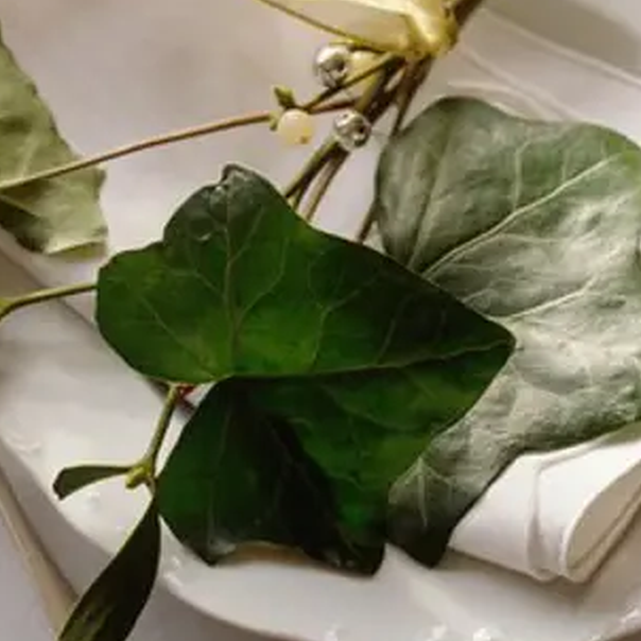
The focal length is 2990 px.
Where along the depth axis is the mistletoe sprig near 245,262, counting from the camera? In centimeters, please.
61.2
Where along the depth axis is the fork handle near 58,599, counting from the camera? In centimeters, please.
64.4
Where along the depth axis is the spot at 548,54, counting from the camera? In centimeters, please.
71.9
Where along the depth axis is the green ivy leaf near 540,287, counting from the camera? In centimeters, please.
63.8
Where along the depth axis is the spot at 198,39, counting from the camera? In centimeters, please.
72.2
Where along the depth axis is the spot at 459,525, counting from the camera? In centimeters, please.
61.1
